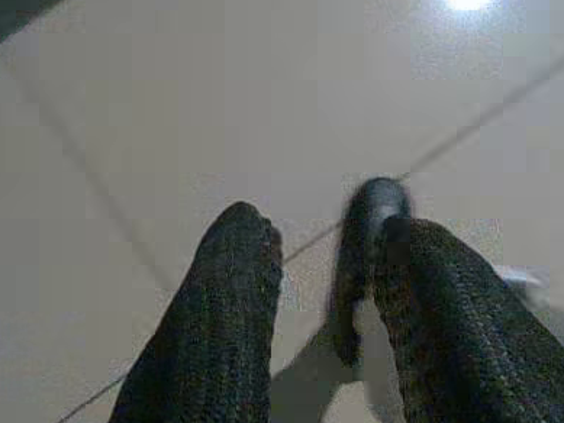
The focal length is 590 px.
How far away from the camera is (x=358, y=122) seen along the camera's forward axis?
0.621 m

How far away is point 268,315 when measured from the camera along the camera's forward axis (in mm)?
80

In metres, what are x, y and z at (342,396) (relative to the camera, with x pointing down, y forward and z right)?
(0.189, 0.608, 0.062)

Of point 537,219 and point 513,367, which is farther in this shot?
point 537,219

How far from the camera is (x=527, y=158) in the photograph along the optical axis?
62.3cm

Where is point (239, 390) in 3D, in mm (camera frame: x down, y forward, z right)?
(20, 65, -5)

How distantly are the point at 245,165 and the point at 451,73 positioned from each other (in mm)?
240

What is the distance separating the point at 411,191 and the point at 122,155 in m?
0.305

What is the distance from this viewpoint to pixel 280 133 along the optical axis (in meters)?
0.618

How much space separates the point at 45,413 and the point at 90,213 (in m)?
0.216

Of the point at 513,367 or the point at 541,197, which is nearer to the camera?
the point at 513,367

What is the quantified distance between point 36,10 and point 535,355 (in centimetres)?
65.5

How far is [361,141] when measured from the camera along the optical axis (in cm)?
62.0

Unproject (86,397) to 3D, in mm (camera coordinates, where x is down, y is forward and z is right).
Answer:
(196, 621, -205)

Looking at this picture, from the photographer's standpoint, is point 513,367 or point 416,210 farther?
point 416,210

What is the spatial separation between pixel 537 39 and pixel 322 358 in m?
0.409

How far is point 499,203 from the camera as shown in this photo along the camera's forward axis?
619 mm

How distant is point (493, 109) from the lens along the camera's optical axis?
2.049ft

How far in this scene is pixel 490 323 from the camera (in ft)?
0.236

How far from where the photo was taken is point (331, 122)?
2.035 feet

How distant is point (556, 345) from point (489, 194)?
0.580m
